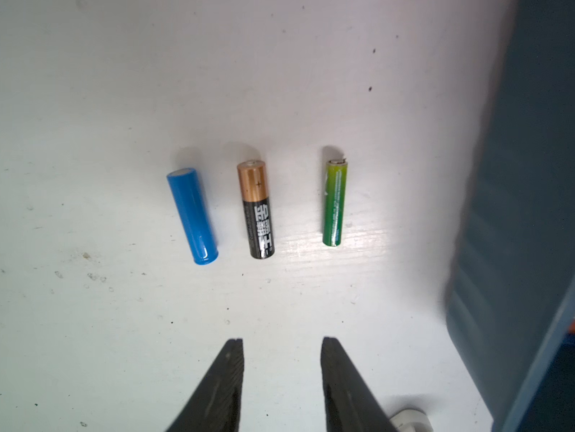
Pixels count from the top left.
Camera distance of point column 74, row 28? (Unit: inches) 3.9 inches.
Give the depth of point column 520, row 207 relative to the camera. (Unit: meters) 0.086 meters.
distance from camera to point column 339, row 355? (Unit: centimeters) 8.1 centimeters.
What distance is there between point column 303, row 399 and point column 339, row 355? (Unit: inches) 6.2 inches.
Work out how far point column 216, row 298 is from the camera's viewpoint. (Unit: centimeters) 16.0 centimeters.
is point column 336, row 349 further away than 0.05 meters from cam Yes.
